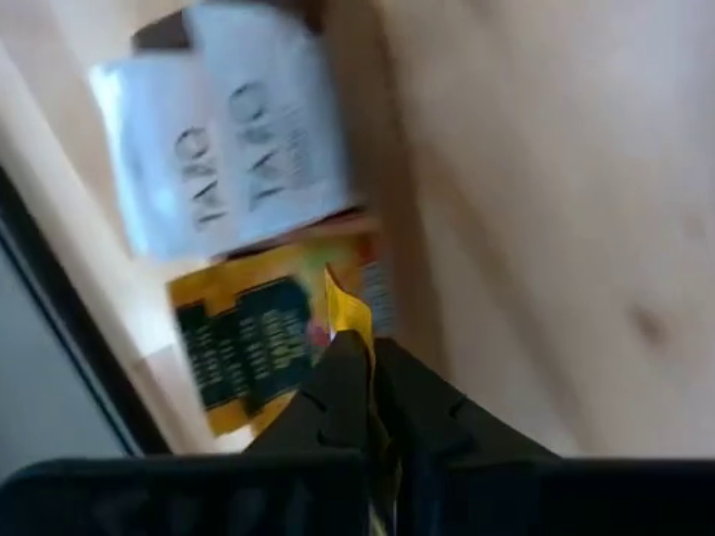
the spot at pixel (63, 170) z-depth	276mm
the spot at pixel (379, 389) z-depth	86mm
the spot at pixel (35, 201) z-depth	291mm
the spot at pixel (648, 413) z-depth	203mm
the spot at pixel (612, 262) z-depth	193mm
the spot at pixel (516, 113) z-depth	191mm
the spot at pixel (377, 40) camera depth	200mm
